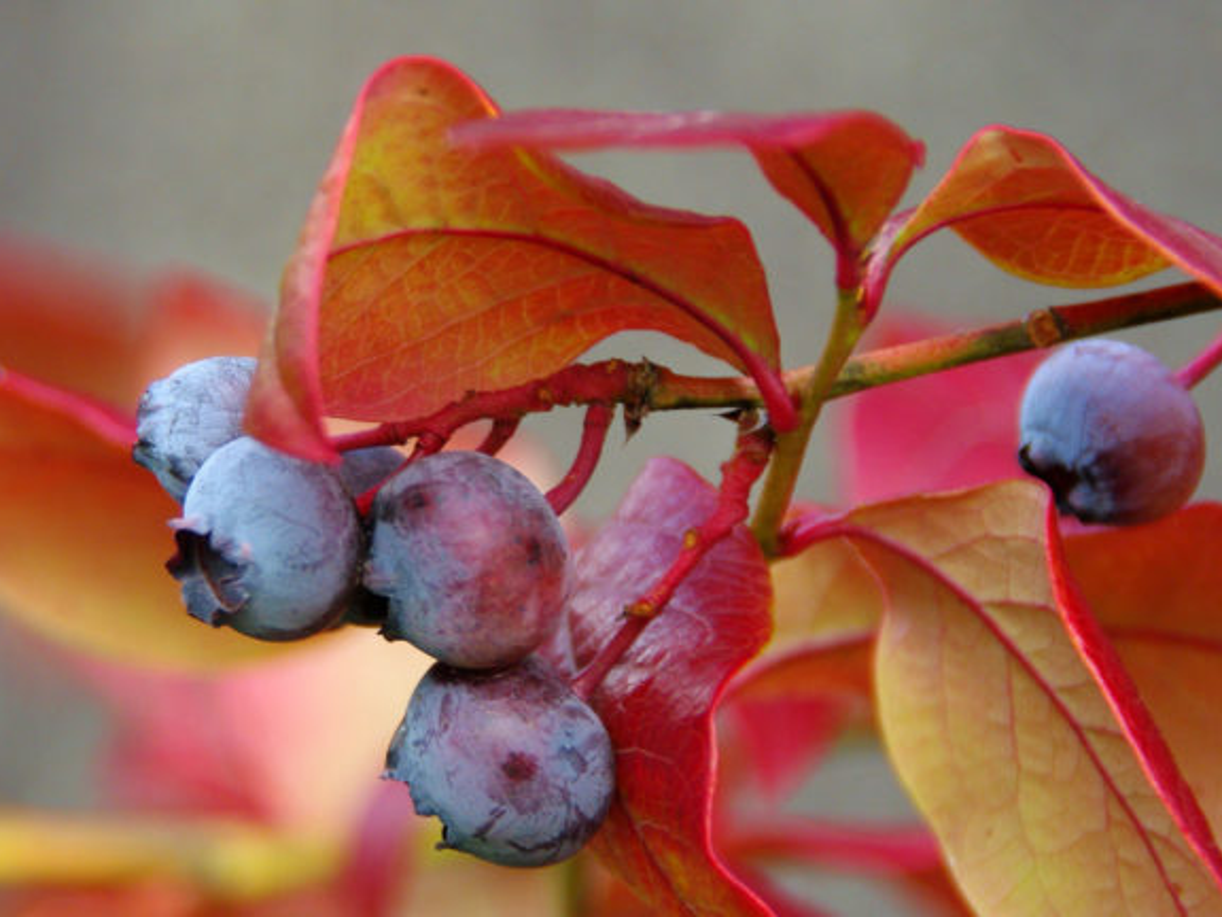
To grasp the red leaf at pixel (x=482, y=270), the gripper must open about 1.7 cm.
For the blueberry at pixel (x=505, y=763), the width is 1.2 cm.
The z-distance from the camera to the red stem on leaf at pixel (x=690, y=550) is 13.1 cm.
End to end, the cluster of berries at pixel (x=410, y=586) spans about 3.3 cm.
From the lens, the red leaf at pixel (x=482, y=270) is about 13.1 cm away.
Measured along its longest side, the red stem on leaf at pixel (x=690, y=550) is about 1.9 cm.
